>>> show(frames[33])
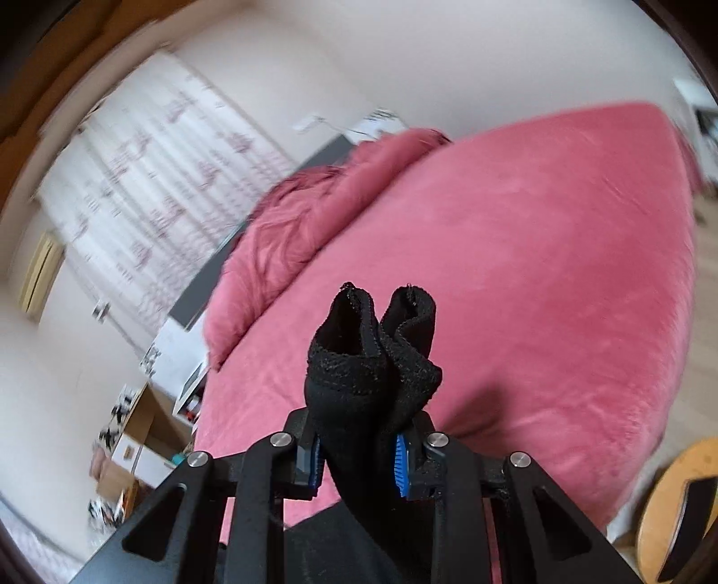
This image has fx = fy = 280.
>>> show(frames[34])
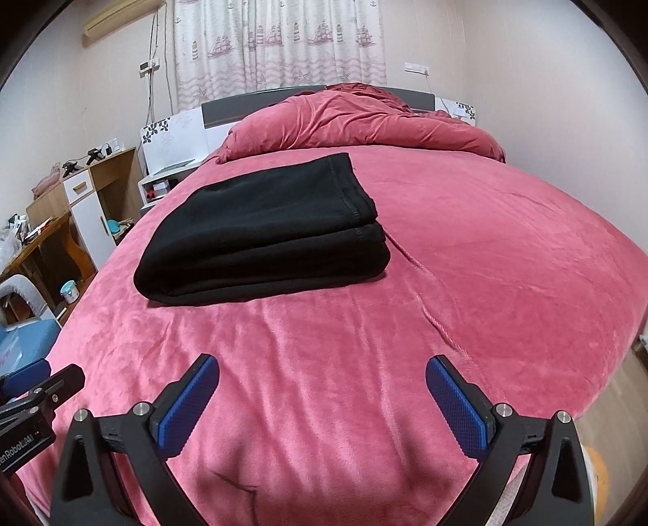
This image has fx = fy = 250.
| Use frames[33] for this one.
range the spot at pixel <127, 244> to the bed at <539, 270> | 2.29 meters |
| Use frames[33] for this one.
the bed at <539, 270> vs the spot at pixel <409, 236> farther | the spot at pixel <409, 236> |
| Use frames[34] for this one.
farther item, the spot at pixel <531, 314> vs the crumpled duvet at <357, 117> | the crumpled duvet at <357, 117> |
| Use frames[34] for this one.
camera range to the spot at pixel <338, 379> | 0.19 meters |
